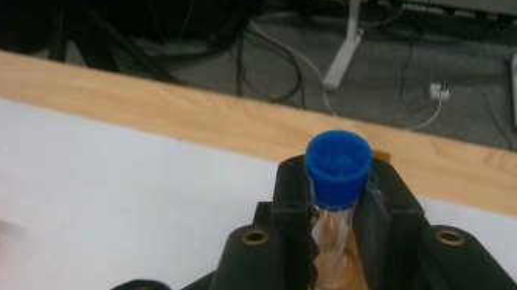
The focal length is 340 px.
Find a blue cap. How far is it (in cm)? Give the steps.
Location: (339, 154)
Endpoints: (339, 131), (339, 208)
Apparent span = 208 − 131 = 77 px
Actual span ≈ 2.1 cm
Depth = focal length × actual span ÷ apparent span = 340 × 2.1 ÷ 77 = 9.3 cm
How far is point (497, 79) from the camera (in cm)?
143.5
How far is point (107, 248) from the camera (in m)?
0.246
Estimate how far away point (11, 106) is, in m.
0.351
